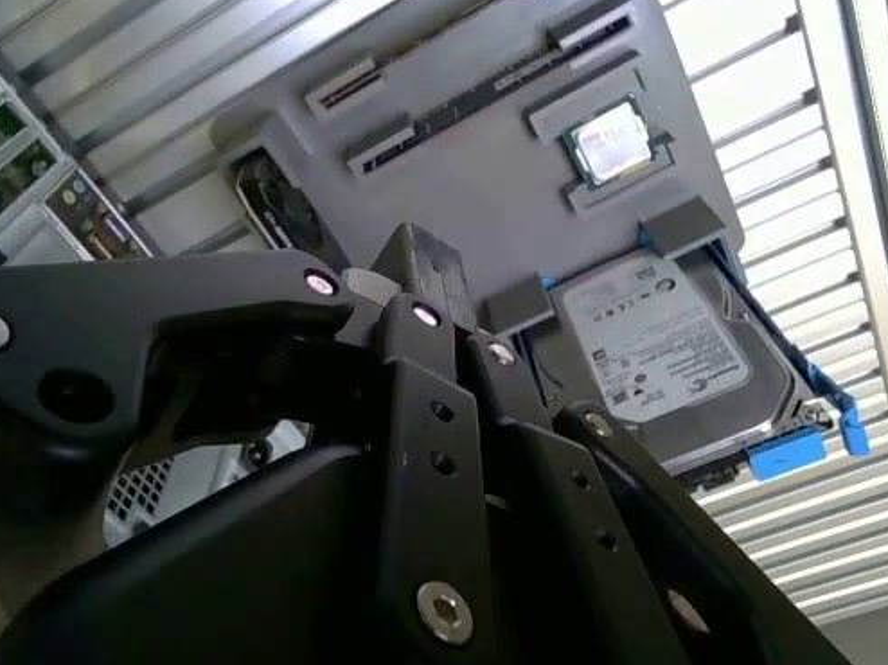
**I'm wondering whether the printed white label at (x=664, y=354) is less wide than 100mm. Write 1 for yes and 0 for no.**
1

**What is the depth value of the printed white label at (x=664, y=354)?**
Around 316mm.

